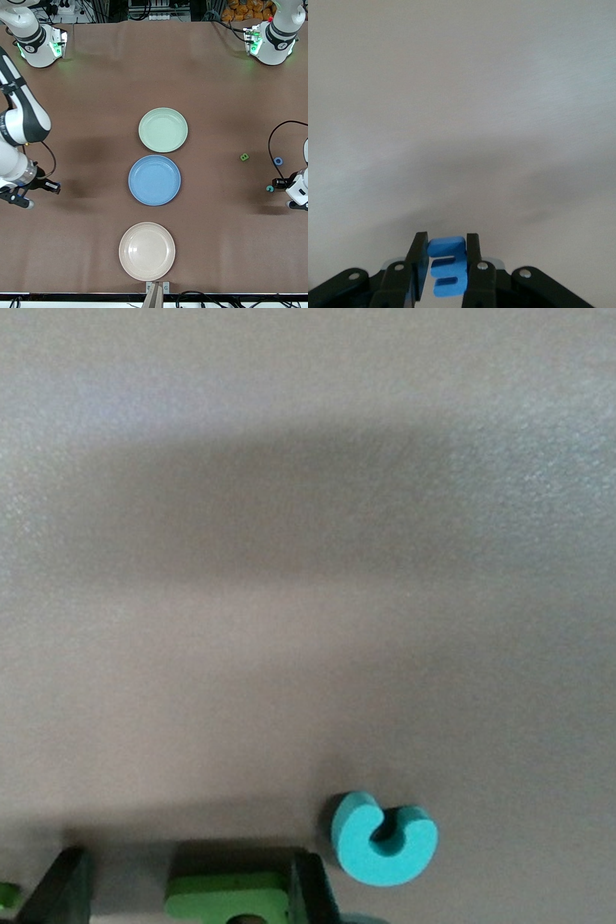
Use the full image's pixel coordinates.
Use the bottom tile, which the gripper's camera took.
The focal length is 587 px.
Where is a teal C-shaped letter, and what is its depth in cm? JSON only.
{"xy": [382, 841], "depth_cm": 15.2}
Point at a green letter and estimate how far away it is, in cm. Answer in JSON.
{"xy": [239, 916], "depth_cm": 15.7}
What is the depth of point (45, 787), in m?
0.147
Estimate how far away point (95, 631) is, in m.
0.137
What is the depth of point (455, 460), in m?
0.129
